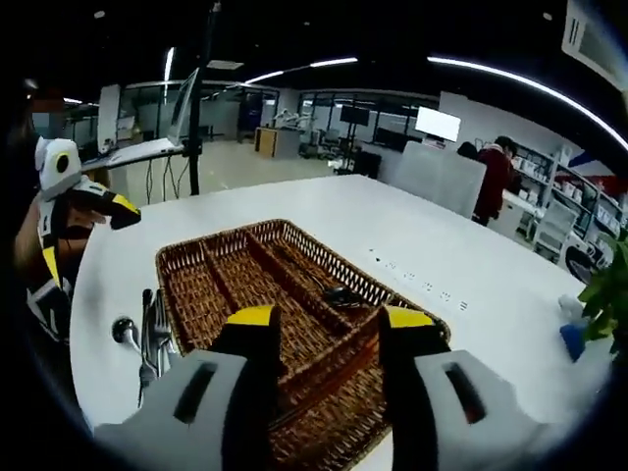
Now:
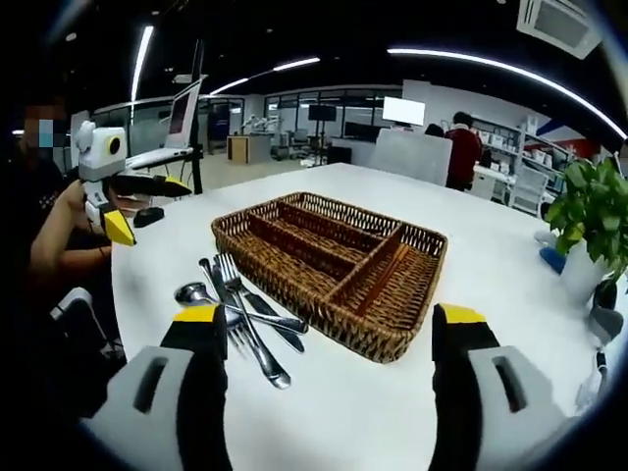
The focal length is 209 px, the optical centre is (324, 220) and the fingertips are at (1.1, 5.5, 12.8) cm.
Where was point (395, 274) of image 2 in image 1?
[359, 373]
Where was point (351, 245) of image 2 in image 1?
[315, 315]
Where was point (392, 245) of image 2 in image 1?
[370, 327]
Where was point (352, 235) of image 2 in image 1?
[319, 302]
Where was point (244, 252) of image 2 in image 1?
[174, 299]
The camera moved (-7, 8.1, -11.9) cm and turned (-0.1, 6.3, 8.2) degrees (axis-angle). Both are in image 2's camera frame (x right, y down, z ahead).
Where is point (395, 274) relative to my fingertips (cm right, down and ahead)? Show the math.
Same point in image 1: (359, 373)
Lens distortion: too large to triangulate
Depth ≈ 30.8 cm
Right of the camera ≈ 11.3 cm
Down from the camera ≈ 8.5 cm
Offset = (right, down, depth) - fingertips = (11.3, 8.5, 30.8) - (1.1, 5.5, 12.8) = (10.2, 3.0, 18.0) cm
Would closing now pinch that exact spot? no
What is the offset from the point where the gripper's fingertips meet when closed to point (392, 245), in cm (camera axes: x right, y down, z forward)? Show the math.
Same point in image 1: (370, 327)
Lens distortion: too large to triangulate
Depth ≈ 35.3 cm
Right of the camera ≈ 11.9 cm
Down from the camera ≈ 4.5 cm
Offset = (right, down, depth) - fingertips = (11.9, 4.5, 35.3) - (1.1, 5.5, 12.8) = (10.8, -1.0, 22.5) cm
Would closing now pinch that exact spot? no
